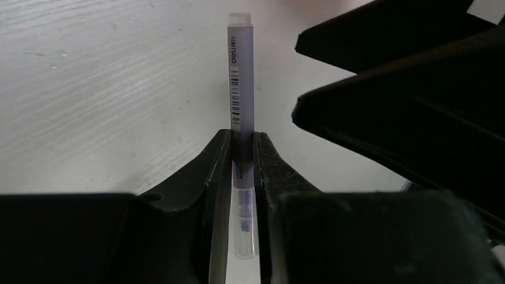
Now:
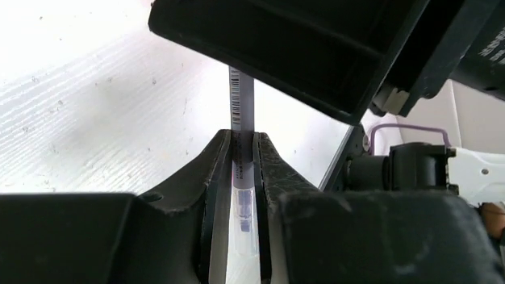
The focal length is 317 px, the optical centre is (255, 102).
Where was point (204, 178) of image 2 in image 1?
on the gripper
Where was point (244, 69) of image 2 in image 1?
moved
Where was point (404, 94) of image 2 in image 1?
moved
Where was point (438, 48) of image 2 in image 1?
moved
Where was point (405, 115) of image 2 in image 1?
moved
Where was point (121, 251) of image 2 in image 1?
on the gripper
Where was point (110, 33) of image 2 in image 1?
hidden
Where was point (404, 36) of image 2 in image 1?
moved
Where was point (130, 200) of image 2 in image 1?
on the gripper
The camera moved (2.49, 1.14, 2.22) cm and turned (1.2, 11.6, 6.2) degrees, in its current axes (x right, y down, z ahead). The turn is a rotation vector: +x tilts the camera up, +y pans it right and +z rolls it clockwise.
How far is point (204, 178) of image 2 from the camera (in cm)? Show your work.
Match in image 1: it moves with the camera, so can't triangulate
Estimated depth ~ 8.9 cm
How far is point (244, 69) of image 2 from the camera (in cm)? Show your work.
Match in image 1: it moved, so can't triangulate
Estimated depth ~ 11.0 cm
